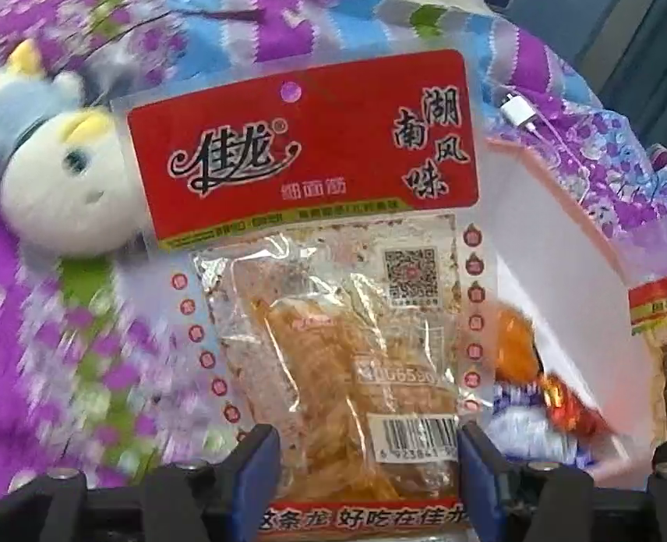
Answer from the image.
With the red-topped snack packet seen at column 323, row 250 set to zero depth, the point at column 410, row 24 sits at 65 cm.
Measured from the camera, the point at column 513, row 217 is 59 cm away.
The picture puts the point at column 135, row 296 at a depth of 46 cm.
The straight-line distance between the red-topped snack packet seen at column 323, row 250 and the point at column 410, row 24 is 76 cm.
The point at column 442, row 530 sits 14 cm from the camera.
In this image, the depth of the point at column 578, row 108 is roughly 88 cm.
